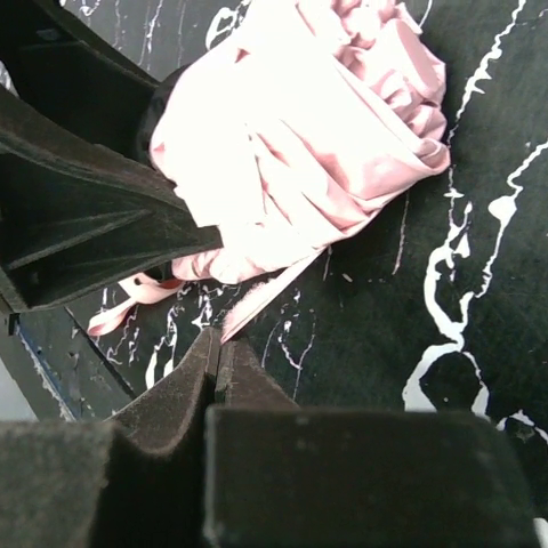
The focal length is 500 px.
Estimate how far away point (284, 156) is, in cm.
13.7
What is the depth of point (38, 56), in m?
0.172
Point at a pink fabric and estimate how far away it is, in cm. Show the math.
Position in the image: (298, 131)
Endpoints: (216, 48), (359, 231)
Span in pixels = sqrt((359 - 216)^2 + (231 - 48)^2) = 232 px
Real span ≈ 6.6 cm
Distance from the camera = focal length * real span / span in pixels = 500 * 6.6 / 232 = 14.2 cm
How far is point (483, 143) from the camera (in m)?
0.140
